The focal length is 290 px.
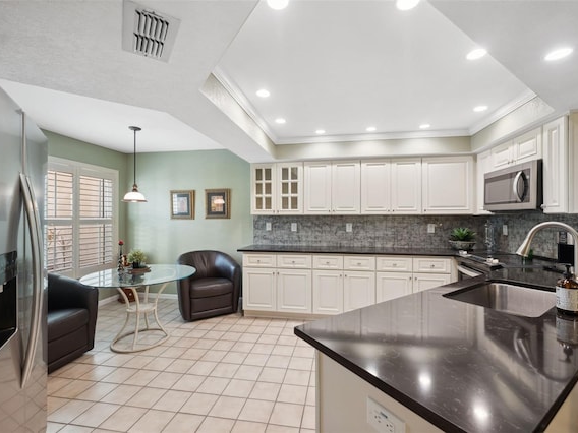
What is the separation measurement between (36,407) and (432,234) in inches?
170

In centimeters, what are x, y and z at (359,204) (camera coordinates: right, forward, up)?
(99, 404, 16)

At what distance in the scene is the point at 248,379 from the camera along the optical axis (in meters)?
2.49

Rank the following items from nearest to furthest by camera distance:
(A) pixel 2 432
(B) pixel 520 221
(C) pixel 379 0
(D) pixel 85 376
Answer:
(A) pixel 2 432 < (C) pixel 379 0 < (D) pixel 85 376 < (B) pixel 520 221

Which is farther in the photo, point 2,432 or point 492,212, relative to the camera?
point 492,212

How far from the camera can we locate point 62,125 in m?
3.65

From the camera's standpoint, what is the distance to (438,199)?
3.80 meters

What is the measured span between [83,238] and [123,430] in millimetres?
3314

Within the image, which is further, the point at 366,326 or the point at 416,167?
the point at 416,167

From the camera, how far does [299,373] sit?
2561 mm

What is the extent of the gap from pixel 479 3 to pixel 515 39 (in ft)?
1.31

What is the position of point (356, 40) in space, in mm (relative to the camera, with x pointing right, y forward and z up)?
(416, 1770, 1081)

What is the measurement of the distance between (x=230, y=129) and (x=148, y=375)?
234cm

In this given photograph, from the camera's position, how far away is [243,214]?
4.81 m

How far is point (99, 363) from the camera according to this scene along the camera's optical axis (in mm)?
2815

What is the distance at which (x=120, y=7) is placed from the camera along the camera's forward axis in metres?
1.20

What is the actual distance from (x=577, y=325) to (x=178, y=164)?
5126 mm

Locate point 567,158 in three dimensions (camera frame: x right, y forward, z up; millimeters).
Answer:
(2245, 2287, 472)

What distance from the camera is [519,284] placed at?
1.85 meters

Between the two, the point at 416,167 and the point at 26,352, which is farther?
the point at 416,167

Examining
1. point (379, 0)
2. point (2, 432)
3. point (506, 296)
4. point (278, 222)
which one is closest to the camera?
point (2, 432)

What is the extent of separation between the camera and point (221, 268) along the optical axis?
443cm

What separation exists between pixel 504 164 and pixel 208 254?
405 cm
